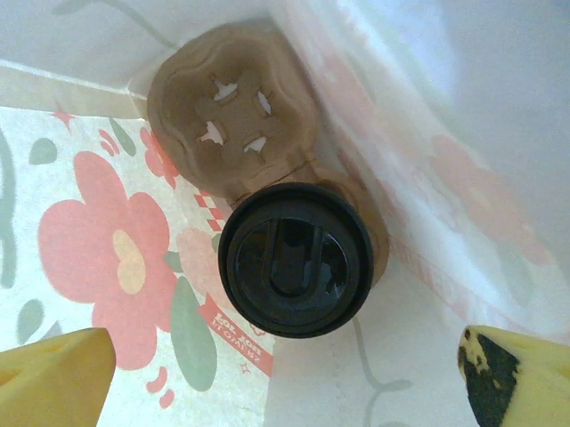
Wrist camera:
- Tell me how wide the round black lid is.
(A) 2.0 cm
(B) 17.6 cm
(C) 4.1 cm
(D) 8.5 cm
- (D) 8.5 cm
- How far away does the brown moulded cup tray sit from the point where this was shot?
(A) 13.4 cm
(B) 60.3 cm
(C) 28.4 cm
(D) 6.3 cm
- (C) 28.4 cm
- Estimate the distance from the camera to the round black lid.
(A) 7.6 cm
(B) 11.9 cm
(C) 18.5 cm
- (C) 18.5 cm
